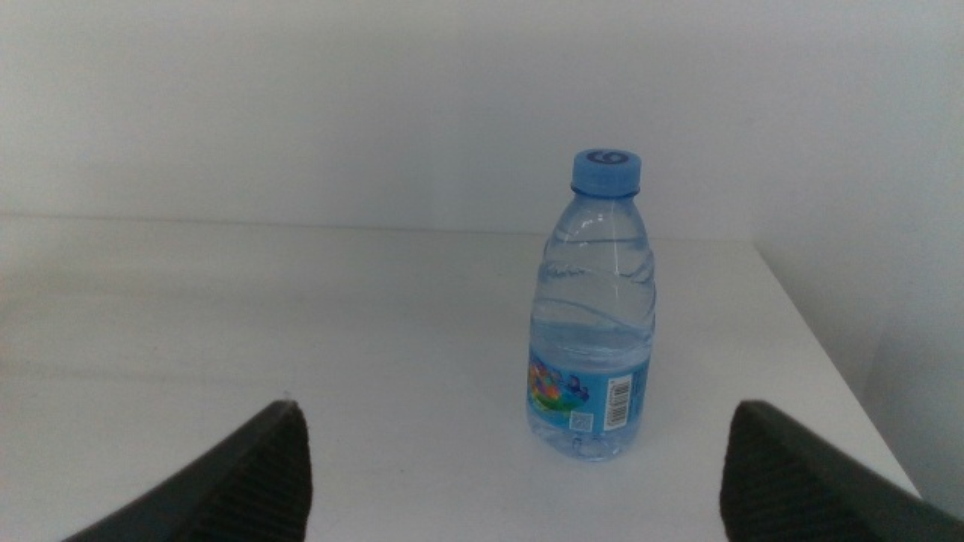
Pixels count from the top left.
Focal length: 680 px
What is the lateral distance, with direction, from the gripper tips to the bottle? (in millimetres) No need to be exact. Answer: right: 50 mm
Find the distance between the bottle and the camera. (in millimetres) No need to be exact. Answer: 342 mm
